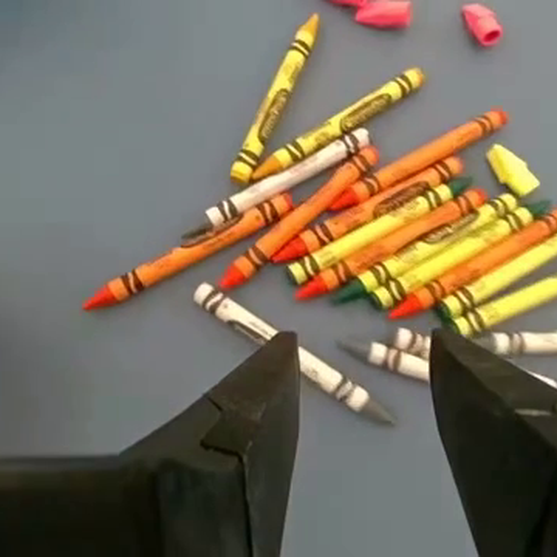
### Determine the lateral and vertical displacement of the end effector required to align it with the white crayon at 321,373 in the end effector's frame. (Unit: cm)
left: 1.0 / down: 4.7

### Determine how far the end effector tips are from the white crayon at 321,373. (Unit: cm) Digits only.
8.6

